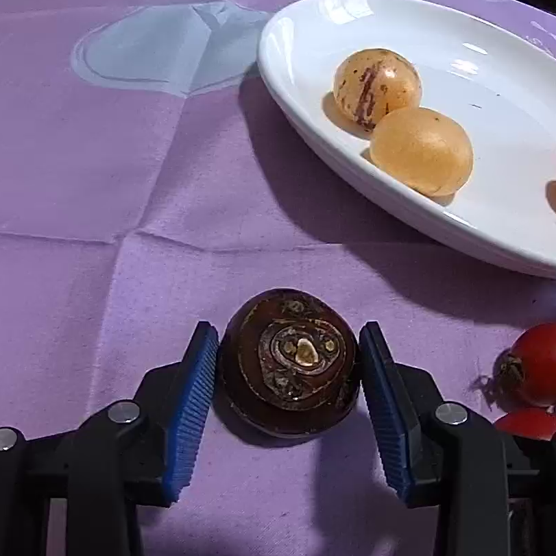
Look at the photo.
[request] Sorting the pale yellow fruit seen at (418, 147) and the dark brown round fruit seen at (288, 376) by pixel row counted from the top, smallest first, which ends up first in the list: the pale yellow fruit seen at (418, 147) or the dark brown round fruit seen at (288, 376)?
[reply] The pale yellow fruit.
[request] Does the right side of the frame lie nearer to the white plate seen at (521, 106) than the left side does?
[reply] Yes.
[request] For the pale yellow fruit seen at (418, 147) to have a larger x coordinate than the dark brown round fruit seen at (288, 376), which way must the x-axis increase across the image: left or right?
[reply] Right.
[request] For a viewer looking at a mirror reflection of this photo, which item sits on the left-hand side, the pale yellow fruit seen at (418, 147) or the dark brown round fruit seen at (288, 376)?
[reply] The pale yellow fruit.
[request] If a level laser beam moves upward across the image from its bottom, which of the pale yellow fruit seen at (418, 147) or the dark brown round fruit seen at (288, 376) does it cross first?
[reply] The dark brown round fruit.
